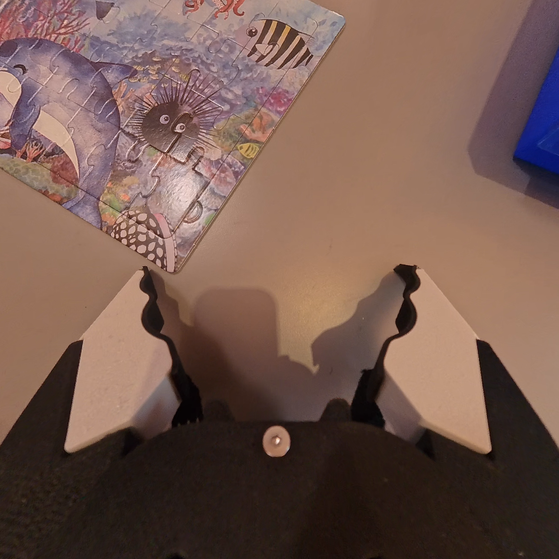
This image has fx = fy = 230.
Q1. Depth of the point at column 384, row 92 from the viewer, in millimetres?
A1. About 159 mm.

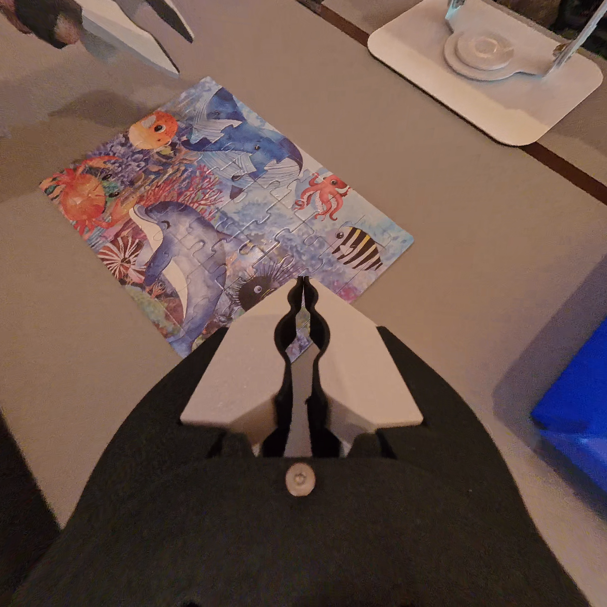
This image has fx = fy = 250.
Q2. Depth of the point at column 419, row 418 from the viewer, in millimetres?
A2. About 65 mm.

